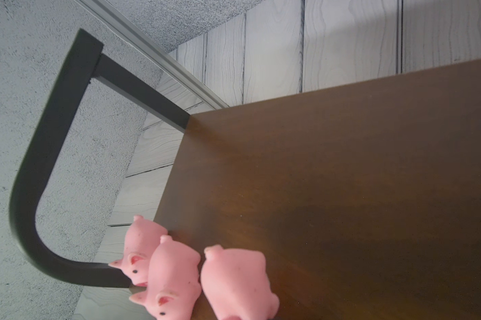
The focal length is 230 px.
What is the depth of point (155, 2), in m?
0.45
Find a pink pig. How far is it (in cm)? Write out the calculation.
Pixel: (245, 278)
Endpoints: (213, 310), (272, 293)
Size in pixels = √((272 - 213)² + (310 - 293)²) = 61 px
Real size ≈ 2.5 cm
Distance from the camera = focal length · real size / size in pixels = 230 · 2.5 / 61 = 9.4 cm
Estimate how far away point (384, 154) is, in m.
0.10
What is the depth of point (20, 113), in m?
0.44
